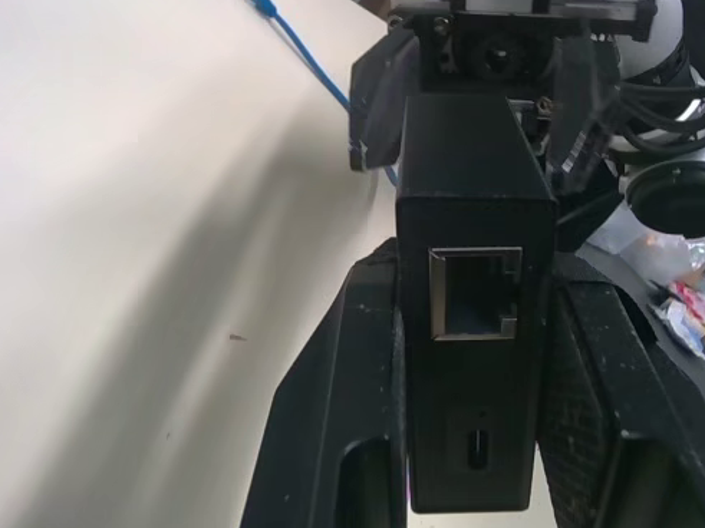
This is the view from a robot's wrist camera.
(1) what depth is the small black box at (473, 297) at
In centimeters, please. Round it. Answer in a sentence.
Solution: Relative to the camera, the small black box at (473, 297) sits at a depth of 7 cm.
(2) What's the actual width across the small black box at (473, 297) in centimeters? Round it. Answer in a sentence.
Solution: The small black box at (473, 297) measures 2 cm across.
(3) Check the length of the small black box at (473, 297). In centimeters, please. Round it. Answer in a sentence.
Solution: Taking its longest dimension, the small black box at (473, 297) measures about 7 cm.
